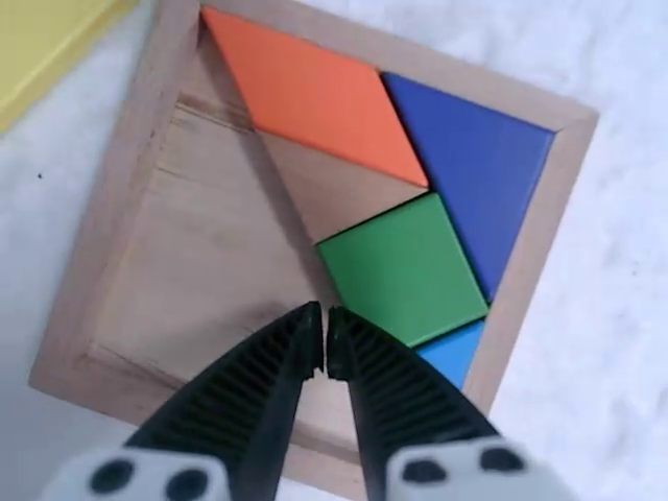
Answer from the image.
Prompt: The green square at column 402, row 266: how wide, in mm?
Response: 34 millimetres

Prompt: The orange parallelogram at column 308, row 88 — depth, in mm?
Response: 125 millimetres

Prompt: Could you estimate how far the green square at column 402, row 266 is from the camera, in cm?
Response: 12.6 centimetres

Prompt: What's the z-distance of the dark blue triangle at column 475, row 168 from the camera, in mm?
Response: 125 millimetres

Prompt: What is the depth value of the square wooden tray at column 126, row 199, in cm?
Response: 13.1 centimetres

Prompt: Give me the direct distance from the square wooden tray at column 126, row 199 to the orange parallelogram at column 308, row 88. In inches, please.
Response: 2.3 inches

